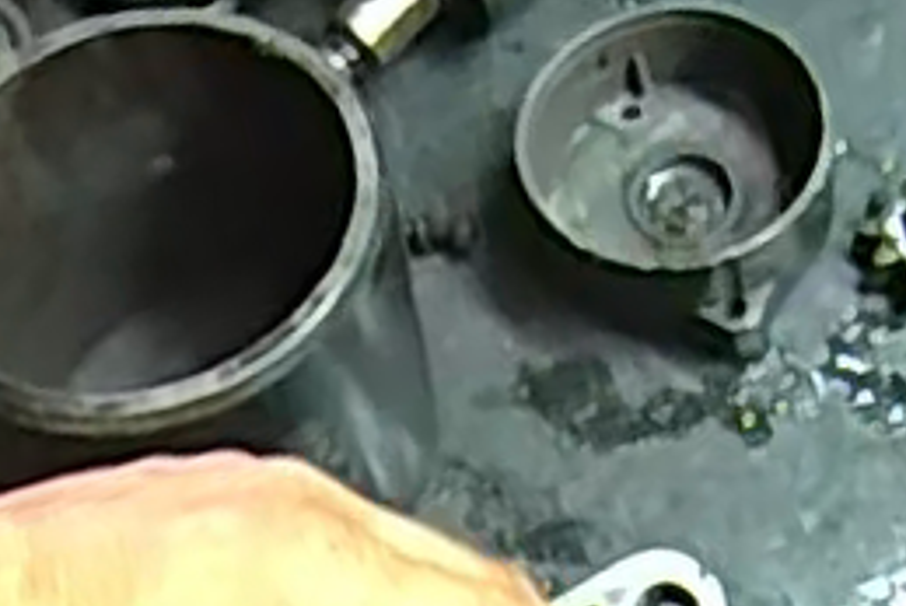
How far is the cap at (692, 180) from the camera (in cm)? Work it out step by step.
Edge pixels: (681, 3), (681, 333)
Actual size ≈ 8.8 cm
Size in the image = 333 - 3 = 330 px
Focal length ≈ 2010 px
Distance = focal length · actual size / size in the image = 2010 · 8.8 / 330 = 53.6 cm
